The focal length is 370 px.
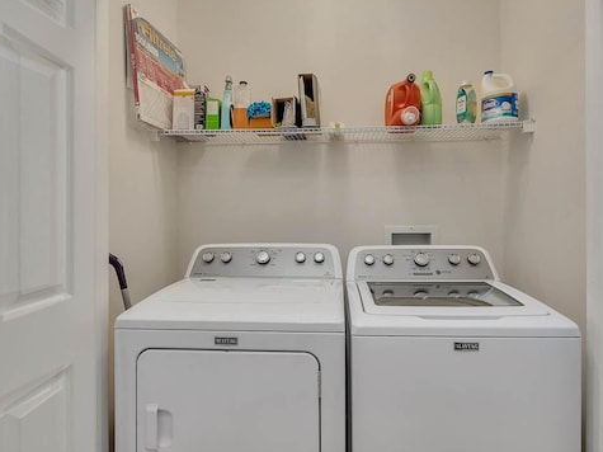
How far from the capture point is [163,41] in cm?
193

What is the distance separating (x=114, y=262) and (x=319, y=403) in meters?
0.93

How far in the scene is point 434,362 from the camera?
1.11 meters

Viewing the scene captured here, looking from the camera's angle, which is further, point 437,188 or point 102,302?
point 437,188

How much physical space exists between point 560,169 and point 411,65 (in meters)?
1.06

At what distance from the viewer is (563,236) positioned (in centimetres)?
148

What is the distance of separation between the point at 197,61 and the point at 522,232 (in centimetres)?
208

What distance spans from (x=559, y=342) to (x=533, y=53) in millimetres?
1350

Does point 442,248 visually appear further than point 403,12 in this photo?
No

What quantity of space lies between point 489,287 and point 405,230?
636mm

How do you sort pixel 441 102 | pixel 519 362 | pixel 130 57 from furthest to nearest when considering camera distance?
1. pixel 441 102
2. pixel 130 57
3. pixel 519 362

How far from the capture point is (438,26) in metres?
2.16

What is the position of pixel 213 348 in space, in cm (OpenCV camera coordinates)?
(-28, 39, 118)

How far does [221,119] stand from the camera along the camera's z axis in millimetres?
2045

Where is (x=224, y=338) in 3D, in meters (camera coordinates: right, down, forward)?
(-0.25, 0.36, 1.18)

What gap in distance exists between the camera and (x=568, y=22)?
1449 mm

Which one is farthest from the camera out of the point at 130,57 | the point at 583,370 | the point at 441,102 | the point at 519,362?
the point at 441,102

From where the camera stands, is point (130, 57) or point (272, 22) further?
point (272, 22)

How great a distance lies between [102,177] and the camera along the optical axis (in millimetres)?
1227

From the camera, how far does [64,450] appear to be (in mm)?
1061

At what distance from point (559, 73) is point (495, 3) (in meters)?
0.89

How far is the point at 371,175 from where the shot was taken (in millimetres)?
2195

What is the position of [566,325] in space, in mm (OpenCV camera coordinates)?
(813, 306, 1093)
